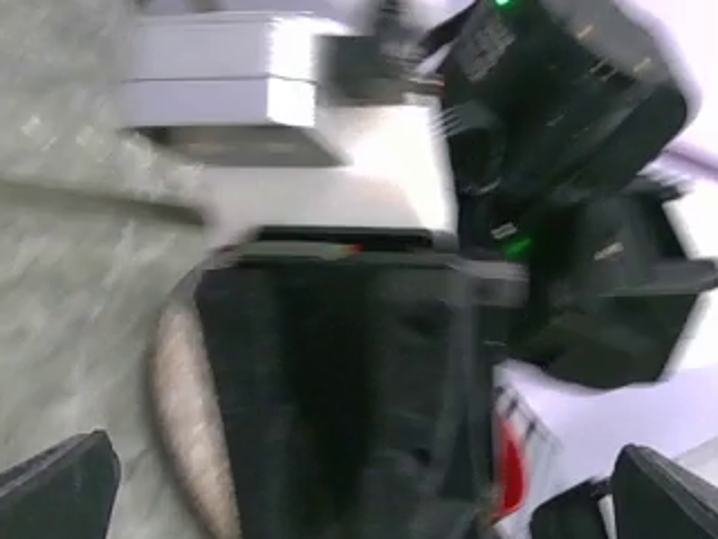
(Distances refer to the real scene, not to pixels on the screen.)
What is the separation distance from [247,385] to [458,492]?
0.062 metres

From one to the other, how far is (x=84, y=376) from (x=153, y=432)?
49 mm

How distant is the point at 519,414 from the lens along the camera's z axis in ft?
2.756

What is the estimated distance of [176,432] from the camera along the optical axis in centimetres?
48.5

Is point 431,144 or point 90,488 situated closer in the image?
point 90,488

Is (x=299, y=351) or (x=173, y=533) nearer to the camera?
(x=299, y=351)

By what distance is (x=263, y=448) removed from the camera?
0.706 feet

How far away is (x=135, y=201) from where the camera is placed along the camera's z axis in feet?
1.972

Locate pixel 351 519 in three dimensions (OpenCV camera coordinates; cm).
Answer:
(-0.2, 7.2, 24.6)

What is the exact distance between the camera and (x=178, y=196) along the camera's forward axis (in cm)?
64.1

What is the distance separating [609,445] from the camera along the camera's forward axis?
0.841m

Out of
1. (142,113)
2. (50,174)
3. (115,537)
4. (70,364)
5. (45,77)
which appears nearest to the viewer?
(142,113)

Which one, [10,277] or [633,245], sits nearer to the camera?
[633,245]

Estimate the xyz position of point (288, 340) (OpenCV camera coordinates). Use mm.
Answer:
(-17, 18, 218)

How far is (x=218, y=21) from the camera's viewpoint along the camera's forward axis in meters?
0.181

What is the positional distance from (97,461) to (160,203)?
49.5 cm

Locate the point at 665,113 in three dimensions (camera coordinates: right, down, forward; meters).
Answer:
(0.090, -0.045, 0.258)

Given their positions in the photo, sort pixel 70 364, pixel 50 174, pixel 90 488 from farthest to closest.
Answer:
pixel 50 174 → pixel 70 364 → pixel 90 488

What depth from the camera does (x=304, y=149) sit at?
0.641ft

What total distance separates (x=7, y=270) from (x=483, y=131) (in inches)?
12.73

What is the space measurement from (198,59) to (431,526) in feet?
0.403

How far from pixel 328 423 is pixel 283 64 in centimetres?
10.0

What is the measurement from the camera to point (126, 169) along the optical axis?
0.616 meters
